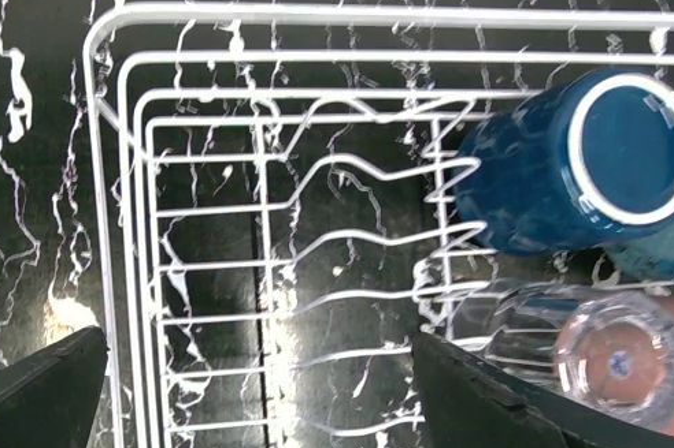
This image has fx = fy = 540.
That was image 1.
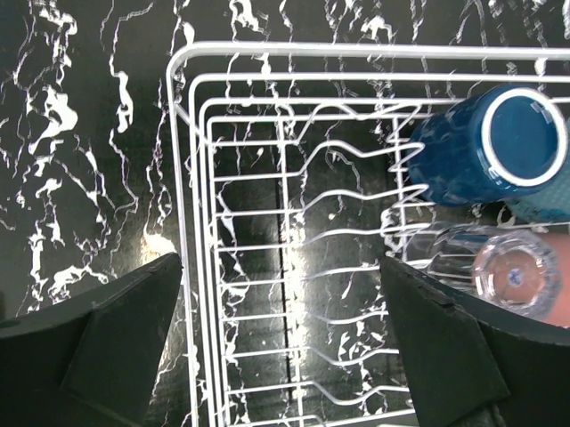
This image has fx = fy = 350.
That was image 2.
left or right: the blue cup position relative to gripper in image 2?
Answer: Right
